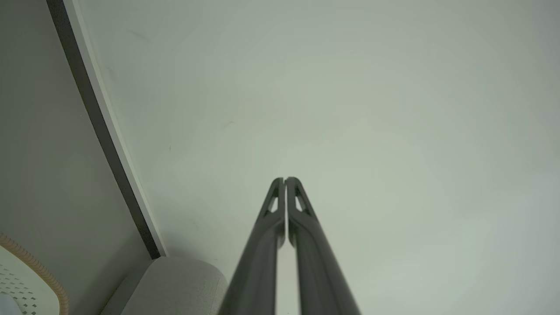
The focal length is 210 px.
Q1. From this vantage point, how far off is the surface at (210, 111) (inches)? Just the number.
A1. 21.1

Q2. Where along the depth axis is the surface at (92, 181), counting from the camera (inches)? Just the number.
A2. 21.6

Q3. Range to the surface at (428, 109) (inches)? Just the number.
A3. 21.0

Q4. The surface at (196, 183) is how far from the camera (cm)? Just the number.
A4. 64.5

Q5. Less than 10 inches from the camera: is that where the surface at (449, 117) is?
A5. no

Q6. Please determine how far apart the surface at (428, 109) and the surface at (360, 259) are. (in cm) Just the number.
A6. 57.3

